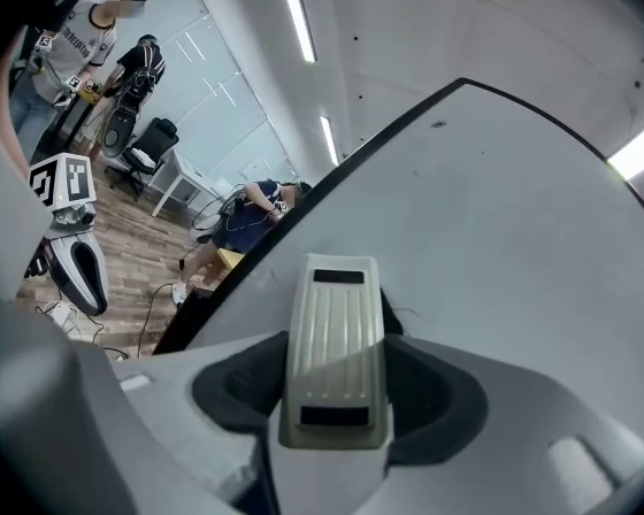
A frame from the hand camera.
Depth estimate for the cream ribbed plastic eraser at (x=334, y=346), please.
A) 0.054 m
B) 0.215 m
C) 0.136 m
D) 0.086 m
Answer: D
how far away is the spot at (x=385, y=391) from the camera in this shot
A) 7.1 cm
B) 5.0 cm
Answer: A
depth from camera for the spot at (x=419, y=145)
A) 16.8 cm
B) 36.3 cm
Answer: A
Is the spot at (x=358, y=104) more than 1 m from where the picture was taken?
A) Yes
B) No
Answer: A
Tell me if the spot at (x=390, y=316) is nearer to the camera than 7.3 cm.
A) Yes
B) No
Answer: B
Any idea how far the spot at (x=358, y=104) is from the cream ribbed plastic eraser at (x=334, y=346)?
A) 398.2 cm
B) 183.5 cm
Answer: A
